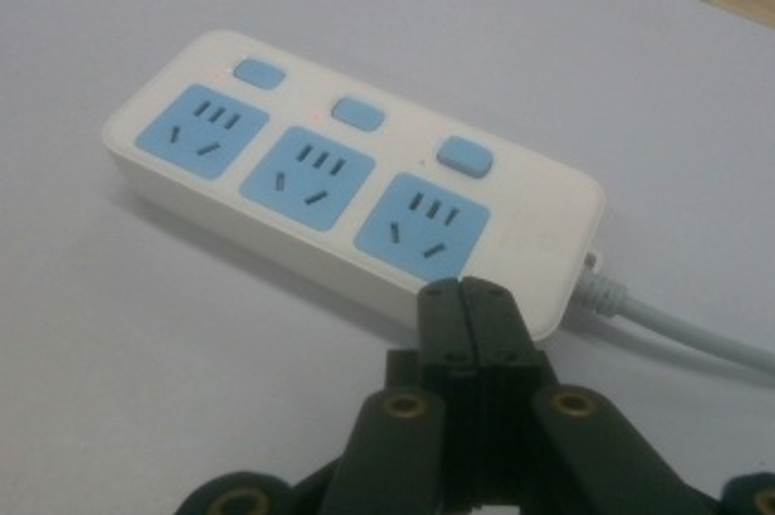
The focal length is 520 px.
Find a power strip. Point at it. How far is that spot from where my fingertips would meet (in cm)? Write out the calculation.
Where the fingertips would meet: at (455, 316), depth ≈ 11.2 cm
Power strip: at (349, 184), depth ≈ 17.1 cm
Forward = object depth − fingertip depth = 17.1 − 11.2 = 5.9 cm
Right of the fingertips ≈ -3.0 cm
Down from the fingertips ≈ -4.0 cm
Straight-line distance = √(forward² + right² + down²) = √(5.9² + (-3.0)² + (-4.0)²) = 7.7 cm
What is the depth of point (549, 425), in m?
0.068
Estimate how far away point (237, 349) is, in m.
0.173
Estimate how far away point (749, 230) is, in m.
0.212
